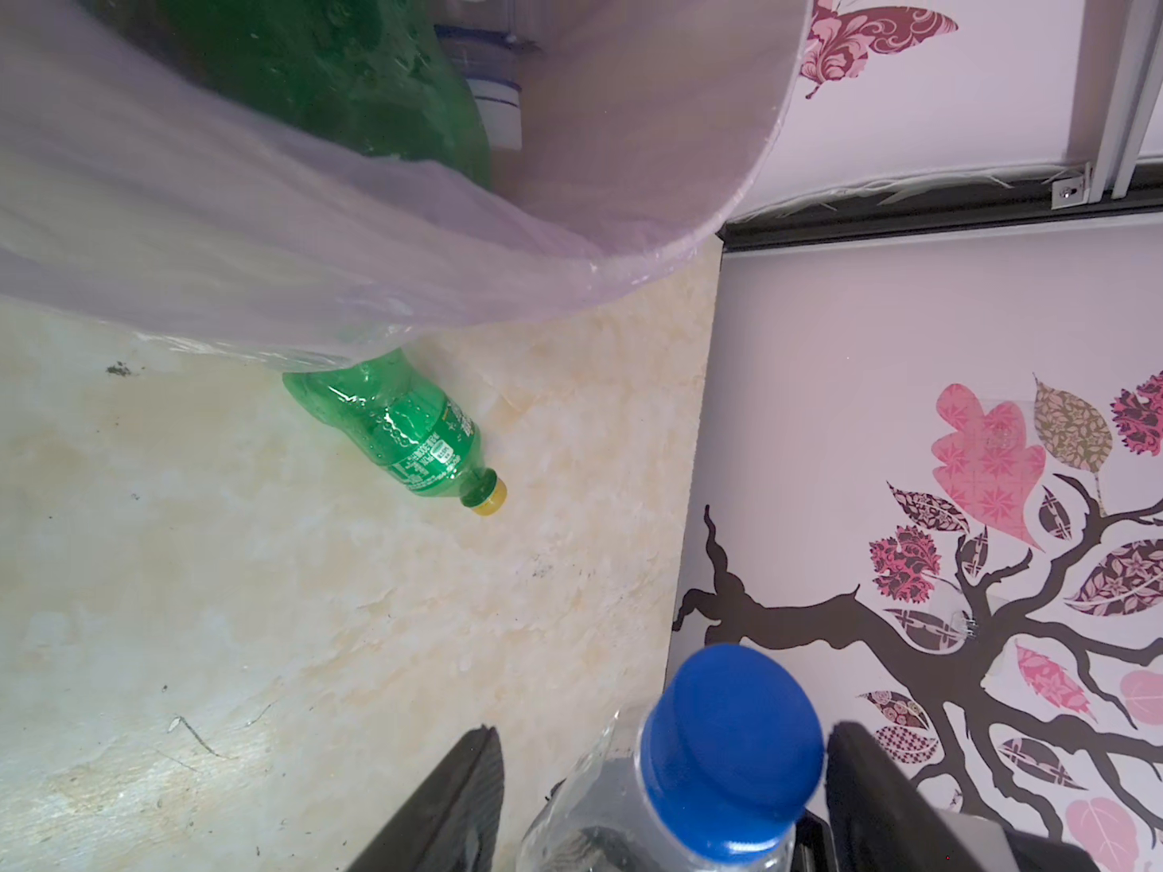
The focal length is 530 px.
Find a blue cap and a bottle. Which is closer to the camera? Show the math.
Blue cap: at (734, 730), depth: about 8.9 cm
Bottle: at (410, 429), depth: about 33.0 cm
Comparison: 8.9 < 33.0
Answer: blue cap
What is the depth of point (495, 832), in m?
0.095
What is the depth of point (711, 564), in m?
0.783
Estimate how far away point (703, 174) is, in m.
0.153
